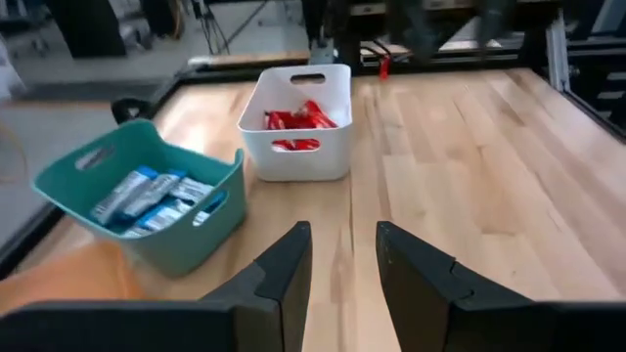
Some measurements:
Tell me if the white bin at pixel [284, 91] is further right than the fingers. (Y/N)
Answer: N
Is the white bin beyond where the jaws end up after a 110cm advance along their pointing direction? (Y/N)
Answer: N
